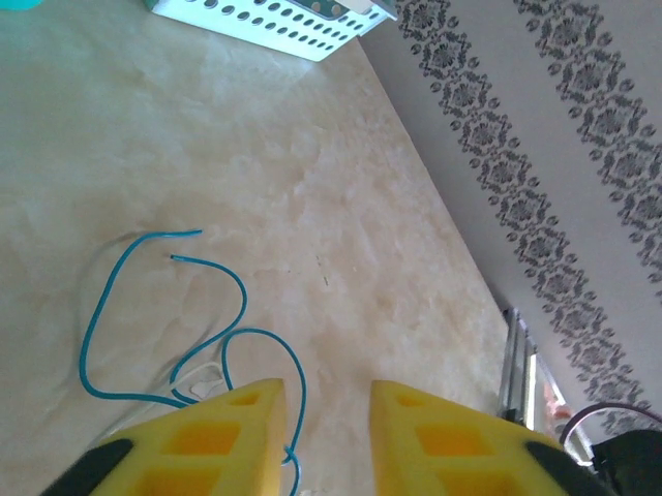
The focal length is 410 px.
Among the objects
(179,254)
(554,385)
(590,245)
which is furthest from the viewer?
(554,385)

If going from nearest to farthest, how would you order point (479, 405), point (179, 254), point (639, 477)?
point (179, 254) → point (639, 477) → point (479, 405)

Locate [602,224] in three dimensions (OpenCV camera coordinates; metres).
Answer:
(0.365, -0.035, 0.527)

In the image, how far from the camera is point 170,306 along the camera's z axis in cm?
16.8

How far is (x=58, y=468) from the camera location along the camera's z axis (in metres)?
0.119

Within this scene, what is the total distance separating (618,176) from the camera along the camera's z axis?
0.504 meters

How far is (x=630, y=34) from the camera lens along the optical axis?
1.506 feet

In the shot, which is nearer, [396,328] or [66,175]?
[66,175]

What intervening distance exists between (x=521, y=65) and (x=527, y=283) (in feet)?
0.978

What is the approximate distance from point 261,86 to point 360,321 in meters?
0.180

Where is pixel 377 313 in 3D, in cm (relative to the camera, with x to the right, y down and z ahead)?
(3.8, 4.5, 29.5)

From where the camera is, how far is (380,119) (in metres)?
0.465

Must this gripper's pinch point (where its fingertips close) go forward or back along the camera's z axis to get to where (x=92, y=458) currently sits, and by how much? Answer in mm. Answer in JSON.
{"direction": "back", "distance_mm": 34}

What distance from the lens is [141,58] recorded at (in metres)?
0.209

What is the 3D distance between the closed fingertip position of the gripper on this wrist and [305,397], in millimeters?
122

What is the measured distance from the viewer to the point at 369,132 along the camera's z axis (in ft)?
1.383

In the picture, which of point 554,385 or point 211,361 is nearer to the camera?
point 211,361

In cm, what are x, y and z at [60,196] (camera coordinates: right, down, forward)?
(-9.8, -2.0, 15.0)

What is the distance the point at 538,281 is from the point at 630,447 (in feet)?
1.050

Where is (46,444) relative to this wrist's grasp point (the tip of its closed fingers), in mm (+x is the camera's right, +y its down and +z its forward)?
(-83, 23, 25)

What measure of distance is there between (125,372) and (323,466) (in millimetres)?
109

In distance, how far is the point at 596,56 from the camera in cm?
47.8

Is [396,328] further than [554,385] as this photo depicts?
No

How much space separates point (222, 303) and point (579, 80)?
0.525 metres

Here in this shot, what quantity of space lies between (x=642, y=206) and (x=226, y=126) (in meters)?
0.526

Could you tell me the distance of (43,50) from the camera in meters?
0.167

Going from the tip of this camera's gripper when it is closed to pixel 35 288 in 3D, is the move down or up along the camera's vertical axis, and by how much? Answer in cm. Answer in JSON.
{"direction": "up", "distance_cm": 2.2}
